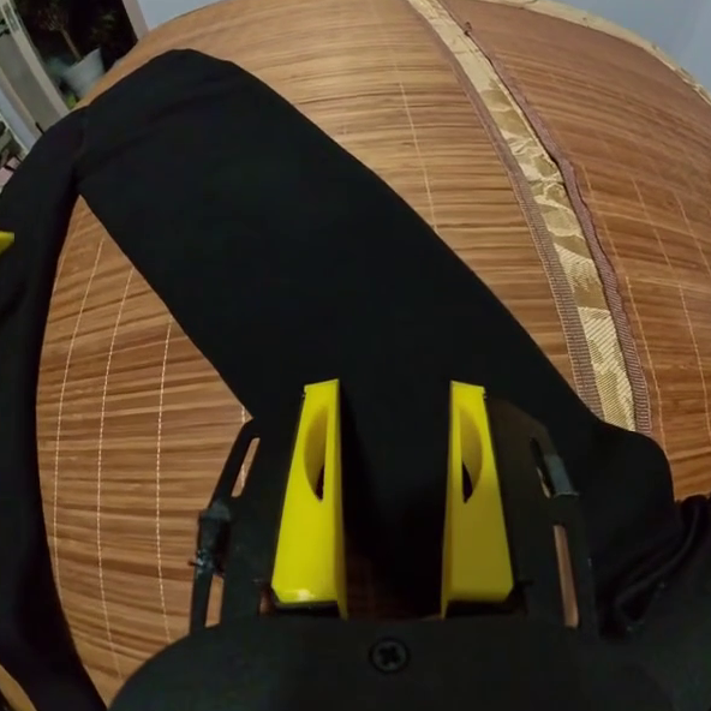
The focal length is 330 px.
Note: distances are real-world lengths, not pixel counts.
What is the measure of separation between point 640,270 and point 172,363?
396 millimetres

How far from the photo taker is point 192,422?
219 millimetres

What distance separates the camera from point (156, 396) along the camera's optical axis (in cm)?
23.0

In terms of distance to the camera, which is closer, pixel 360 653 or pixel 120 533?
pixel 360 653

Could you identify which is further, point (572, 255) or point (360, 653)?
point (572, 255)

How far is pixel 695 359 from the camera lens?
192 mm

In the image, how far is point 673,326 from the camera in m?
0.204

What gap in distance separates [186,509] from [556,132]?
0.506 meters

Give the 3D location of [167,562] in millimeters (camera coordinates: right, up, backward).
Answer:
(-136, -136, -185)

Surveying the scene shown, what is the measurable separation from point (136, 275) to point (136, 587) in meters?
0.261

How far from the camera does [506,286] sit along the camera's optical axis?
0.747 feet

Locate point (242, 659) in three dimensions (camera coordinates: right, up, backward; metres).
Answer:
(-0.021, -0.049, -0.039)

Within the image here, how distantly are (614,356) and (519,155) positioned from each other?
22.1cm

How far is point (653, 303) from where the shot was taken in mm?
213

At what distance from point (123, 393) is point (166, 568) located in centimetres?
13.7

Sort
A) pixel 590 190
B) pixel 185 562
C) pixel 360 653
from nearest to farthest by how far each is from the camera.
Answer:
pixel 360 653 < pixel 185 562 < pixel 590 190

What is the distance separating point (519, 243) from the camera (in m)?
0.241

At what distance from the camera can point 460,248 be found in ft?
0.800

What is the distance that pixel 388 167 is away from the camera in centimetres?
28.5

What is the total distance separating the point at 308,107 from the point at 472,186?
0.752ft

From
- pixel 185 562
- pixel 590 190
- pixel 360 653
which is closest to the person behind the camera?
pixel 360 653

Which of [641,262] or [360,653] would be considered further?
[641,262]

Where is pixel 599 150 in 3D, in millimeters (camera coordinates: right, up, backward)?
(270, 251, -286)
